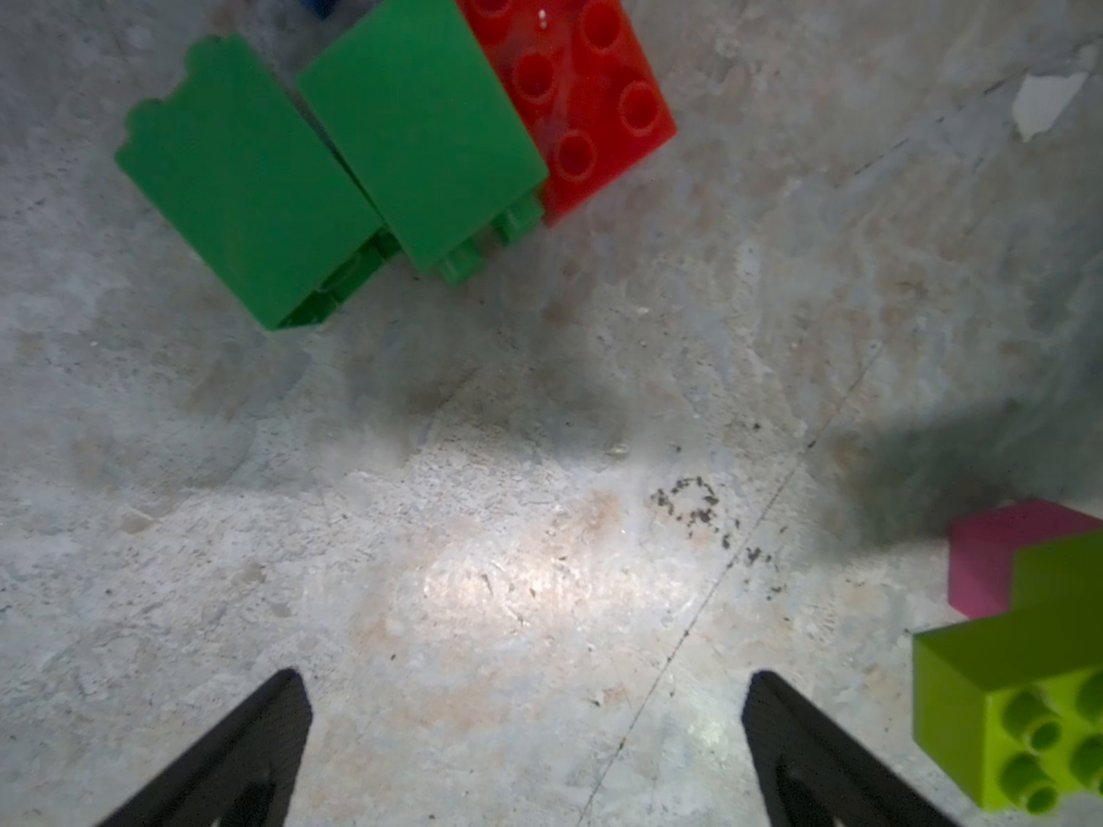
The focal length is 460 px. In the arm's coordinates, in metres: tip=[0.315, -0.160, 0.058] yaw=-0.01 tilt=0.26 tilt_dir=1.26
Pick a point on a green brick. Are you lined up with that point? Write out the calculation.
Green brick: pixel (223, 153)
Spot straight below the gripper: (512, 559)
Offset right in the image ≈ -0.055 m
Offset up in the image ≈ 0.097 m
Image right, in the arm's axes = (cos(yaw), sin(yaw)) = (cos(-0.01), sin(-0.01)) = (1.000, -0.010)
Image up, in the arm's axes = (-sin(yaw), cos(yaw)) = (0.010, 1.000)
Move = offset right · image right + offset up · image up = -0.055 · (1.000, -0.010) + 0.097 · (0.010, 1.000) = (-0.054, 0.098) m
New position = tip + move = (0.315, -0.160) + (-0.054, 0.098) = (0.261, -0.062) m
Length of the move = √((-0.054)² + 0.098²) = 0.112 m
Lined up (within 0.02 m)? 0.112 ≥ 0.02, so no
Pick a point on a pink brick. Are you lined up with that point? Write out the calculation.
Pink brick: pixel (990, 535)
Spot straight below the gripper: (512, 559)
Offset right in the image ≈ 0.147 m
Offset up in the image ≈ 0.007 m
Image right, in the arm's axes = (cos(yaw), sin(yaw)) = (cos(-0.01), sin(-0.01)) = (1.000, -0.010)
Image up, in the arm's axes = (-sin(yaw), cos(yaw)) = (0.010, 1.000)
Move = offset right · image right + offset up · image up = 0.147 · (1.000, -0.010) + 0.007 · (0.010, 1.000) = (0.147, 0.006) m
New position = tip + move = (0.315, -0.160) + (0.147, 0.006) = (0.462, -0.154) m
Length of the move = √(0.147² + 0.006²) = 0.147 m
Lined up (within 0.02 m)? 0.147 ≥ 0.02, so no
